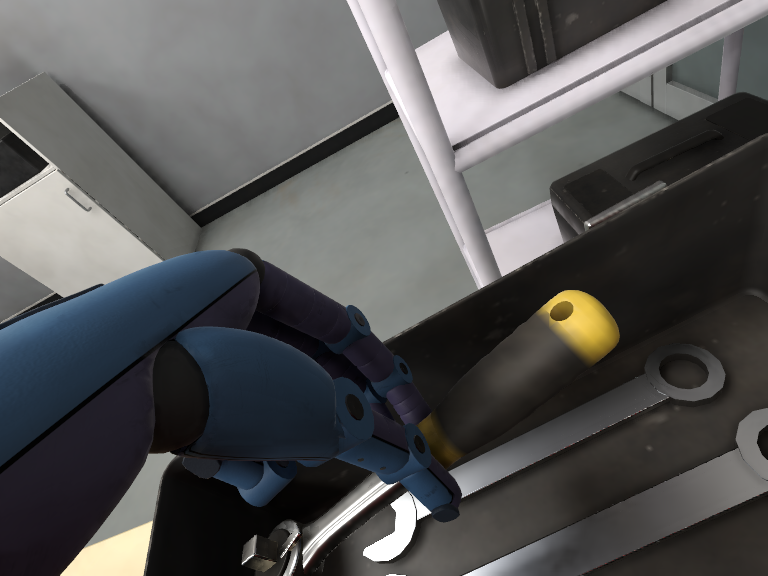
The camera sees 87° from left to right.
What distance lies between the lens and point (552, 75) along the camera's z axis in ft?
1.649

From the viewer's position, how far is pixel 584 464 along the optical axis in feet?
0.845

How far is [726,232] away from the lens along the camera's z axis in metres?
0.245

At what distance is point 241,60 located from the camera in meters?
2.226

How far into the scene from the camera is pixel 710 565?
0.672 ft

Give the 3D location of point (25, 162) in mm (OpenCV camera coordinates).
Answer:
(-1682, -589, 1915)

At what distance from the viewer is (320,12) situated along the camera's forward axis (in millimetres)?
2138

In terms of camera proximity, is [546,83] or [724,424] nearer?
[724,424]

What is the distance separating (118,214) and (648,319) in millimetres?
2463

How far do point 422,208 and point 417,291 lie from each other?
19.19 inches

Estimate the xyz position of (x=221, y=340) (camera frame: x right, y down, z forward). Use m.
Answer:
(-0.035, 0.011, 0.087)

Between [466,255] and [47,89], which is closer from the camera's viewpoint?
[466,255]

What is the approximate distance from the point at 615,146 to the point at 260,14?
183.6 cm

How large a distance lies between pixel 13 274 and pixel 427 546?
3.708 m

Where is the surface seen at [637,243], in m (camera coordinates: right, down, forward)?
(0.145, -0.025, 0.233)

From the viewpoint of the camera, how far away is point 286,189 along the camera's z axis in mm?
2605

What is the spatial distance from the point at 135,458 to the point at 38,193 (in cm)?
252.1

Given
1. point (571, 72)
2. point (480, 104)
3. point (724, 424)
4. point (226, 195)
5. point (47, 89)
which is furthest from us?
point (226, 195)

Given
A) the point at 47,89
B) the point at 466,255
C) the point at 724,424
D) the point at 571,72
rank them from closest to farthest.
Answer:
the point at 724,424 → the point at 571,72 → the point at 466,255 → the point at 47,89

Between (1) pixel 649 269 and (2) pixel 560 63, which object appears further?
(2) pixel 560 63

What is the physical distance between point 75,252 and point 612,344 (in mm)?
2679

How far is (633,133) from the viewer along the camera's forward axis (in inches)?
59.37

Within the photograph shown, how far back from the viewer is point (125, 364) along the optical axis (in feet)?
0.233
